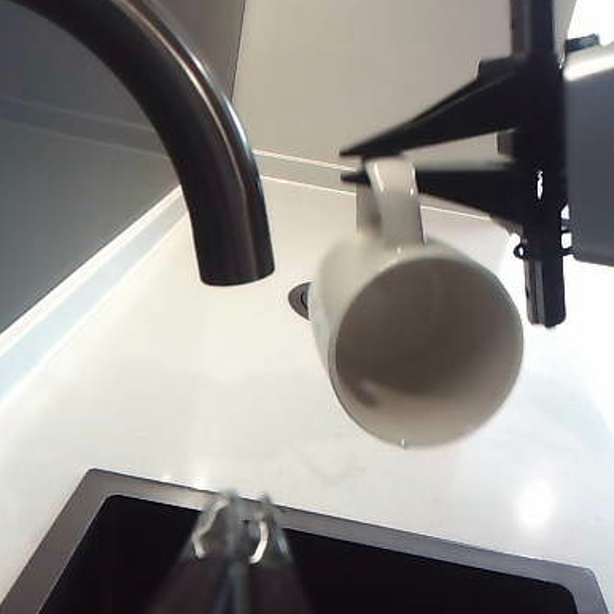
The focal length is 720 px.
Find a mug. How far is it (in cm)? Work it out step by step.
Position in the image: (417, 326)
Endpoints: (344, 241), (481, 424)
Size in the image = sqrt((481 - 344)^2 + (424 - 241)^2) = 229 px
Actual size ≈ 10.4 cm
Distance = focal length * actual size / size in the image = 720 * 10.4 / 229 = 32.7 cm
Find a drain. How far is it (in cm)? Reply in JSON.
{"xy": [296, 299], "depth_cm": 93.4}
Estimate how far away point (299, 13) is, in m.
1.346
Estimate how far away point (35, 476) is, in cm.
56.4
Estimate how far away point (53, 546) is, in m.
0.490
